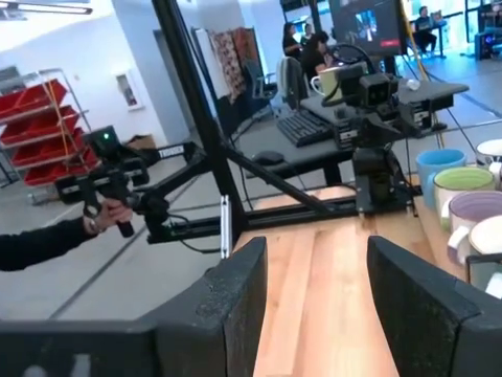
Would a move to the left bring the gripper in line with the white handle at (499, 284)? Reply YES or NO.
NO
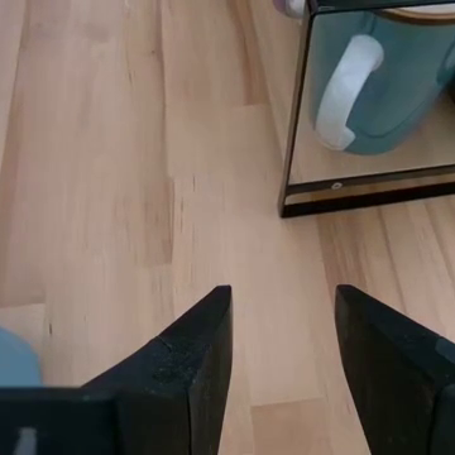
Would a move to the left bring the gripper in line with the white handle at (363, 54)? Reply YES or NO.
NO
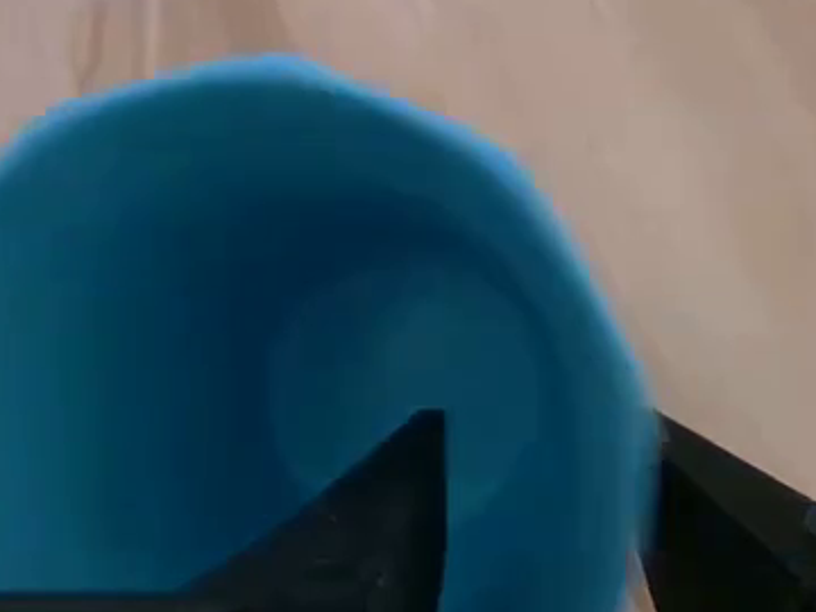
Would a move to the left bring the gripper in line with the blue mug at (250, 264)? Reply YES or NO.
YES
